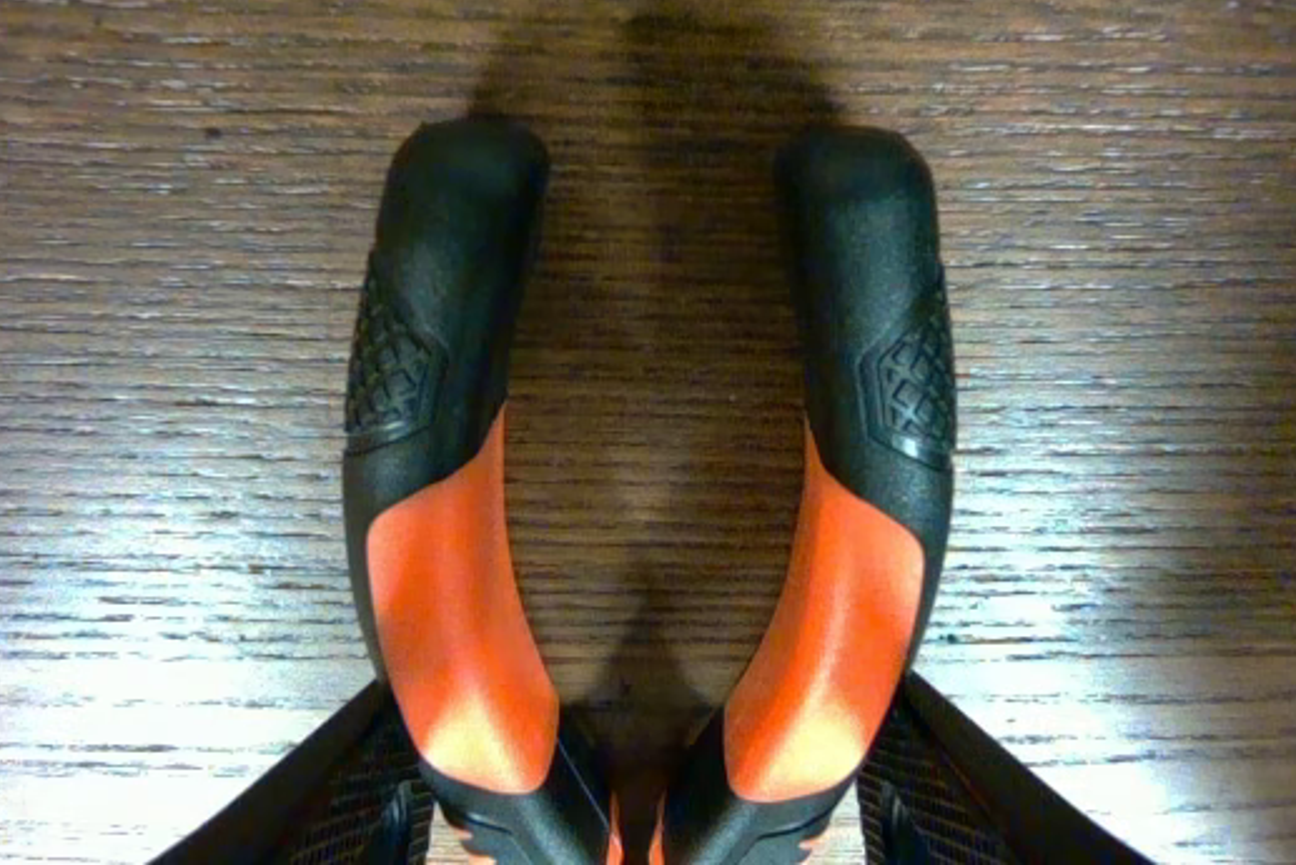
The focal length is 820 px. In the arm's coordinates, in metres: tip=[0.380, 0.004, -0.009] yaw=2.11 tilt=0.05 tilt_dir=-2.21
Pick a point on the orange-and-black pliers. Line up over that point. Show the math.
Orange-and-black pliers: pixel (763, 778)
Going straight down, the gripper lands at: (643, 697)
Error right in the image: about 0.011 m
Error up in the image: about 0.013 m (measured parallel to the ground, though from here the point appears below the landing spot)
Image right, in the arm's axes = (cos(yaw), sin(yaw)) = (cos(2.11), sin(2.11)) = (-0.513, 0.858)
Image up, in the arm's axes = (-sin(yaw), cos(yaw)) = (-0.858, -0.513)
Move = error right * image right + error up * image up = 0.011 * (-0.513, 0.858) + 0.013 * (-0.858, -0.513) = (-0.017, 0.003) m
Goal = tip + move = (0.380, 0.004) + (-0.017, 0.003) = (0.363, 0.007) m
Distance to move = sqrt((-0.017)^2 + 0.003^2) = 0.017 m
Lined up before moving (within 0.02 m)? 0.017 < 0.02, so yes
